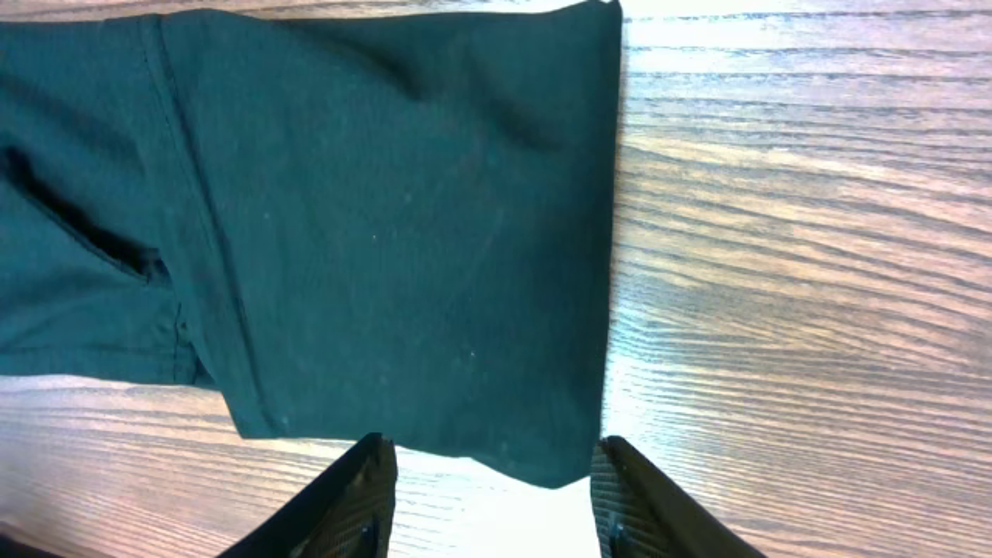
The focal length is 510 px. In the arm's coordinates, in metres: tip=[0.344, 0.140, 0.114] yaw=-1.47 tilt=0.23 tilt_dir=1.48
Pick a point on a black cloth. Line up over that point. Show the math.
Black cloth: at (307, 192)
Where the gripper would land: (558, 254)
Error right in the image: about -0.114 m
Error up in the image: about 0.018 m
Image right, in the arm's axes = (cos(yaw), sin(yaw)) = (cos(-1.47), sin(-1.47)) = (0.101, -0.995)
Image up, in the arm's axes = (-sin(yaw), cos(yaw)) = (0.995, 0.101)
Move = error right * image right + error up * image up = -0.114 * (0.101, -0.995) + 0.018 * (0.995, 0.101) = (0.006, 0.115) m
Target = tip + move = (0.344, 0.140) + (0.006, 0.115) = (0.350, 0.255) m
Length of the move = sqrt(0.006^2 + 0.115^2) = 0.115 m
Lined up before the move (within 0.02 m)? 0.115 >= 0.02, so no
